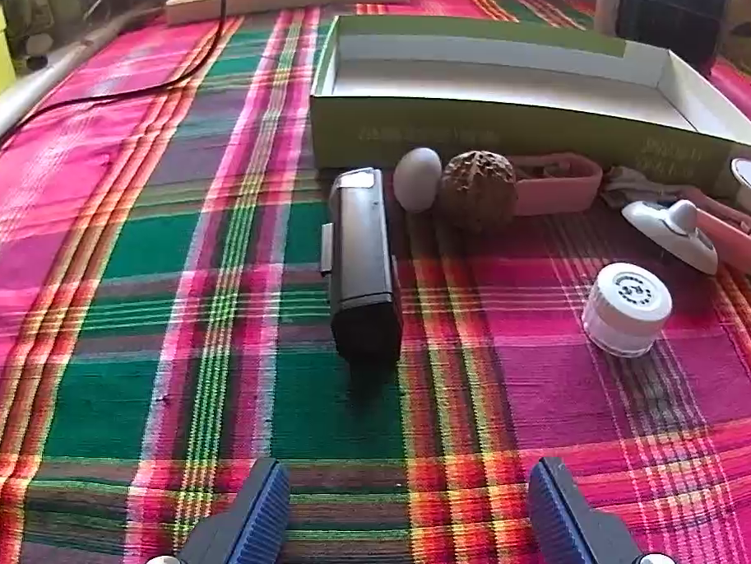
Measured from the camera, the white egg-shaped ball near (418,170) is 18.1cm away.
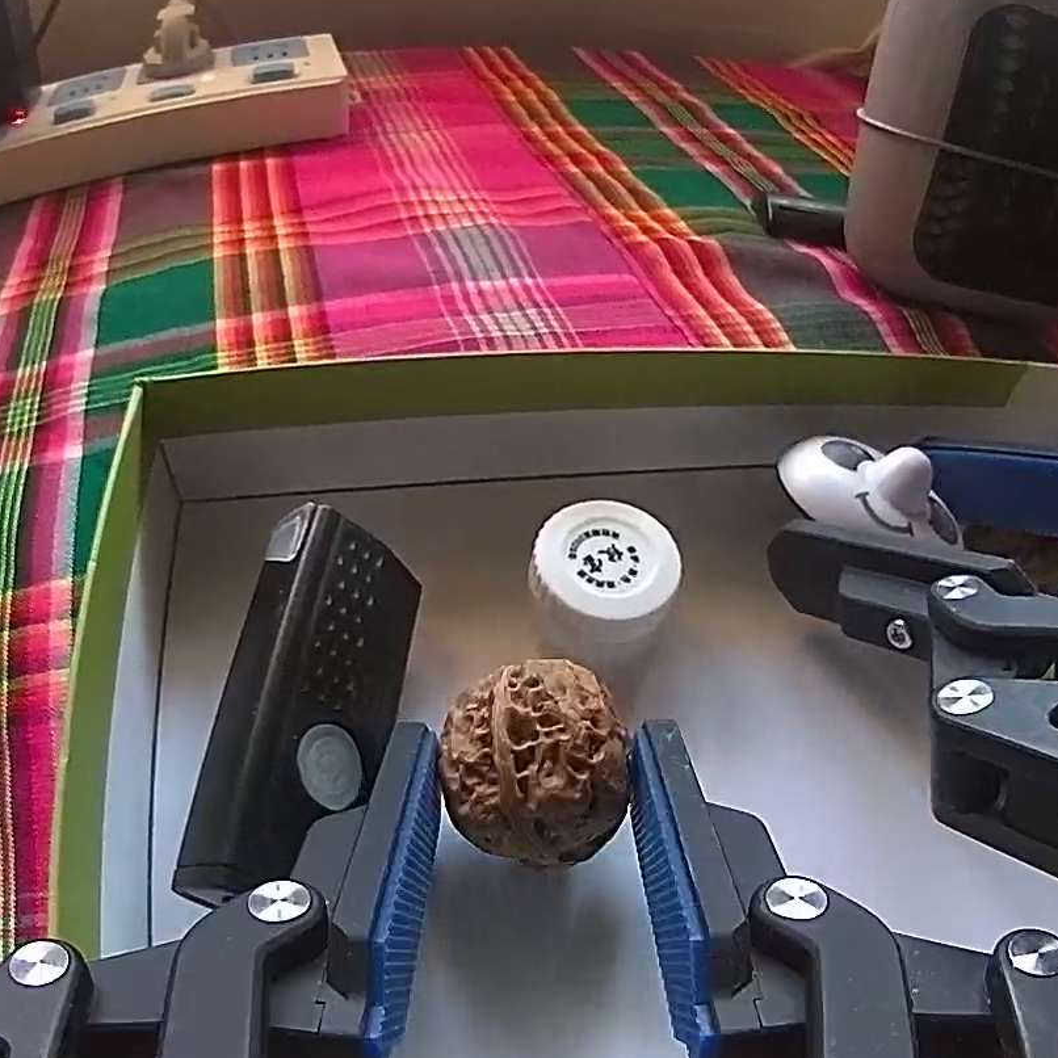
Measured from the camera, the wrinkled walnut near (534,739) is 11.1cm away.
